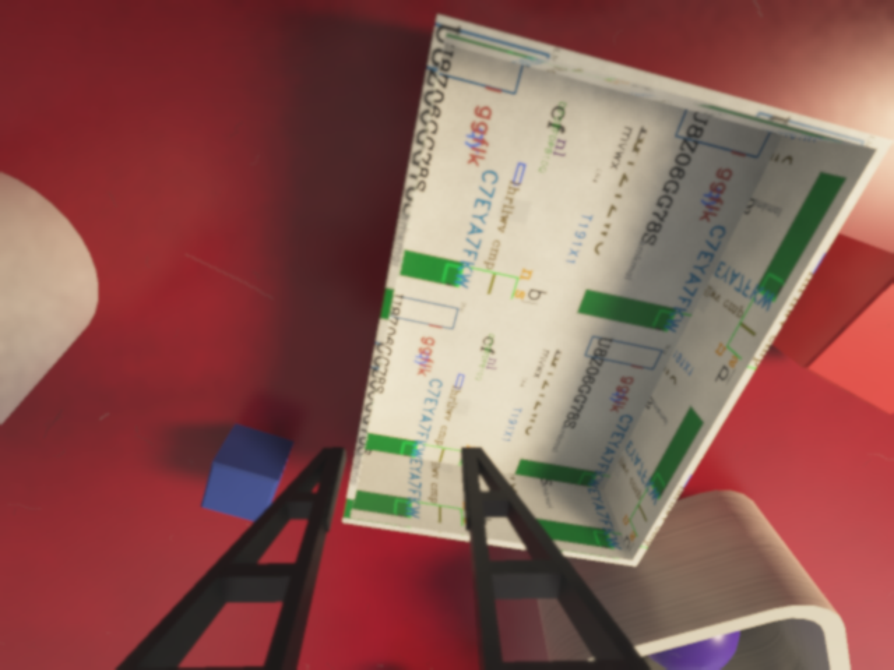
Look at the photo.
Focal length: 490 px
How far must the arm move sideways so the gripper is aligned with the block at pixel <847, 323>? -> 11.9 cm to the right
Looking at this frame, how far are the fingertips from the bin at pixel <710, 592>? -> roughly 12.6 cm
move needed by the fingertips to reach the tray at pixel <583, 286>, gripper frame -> 5.7 cm to the right, 3.1 cm up and 4.3 cm forward
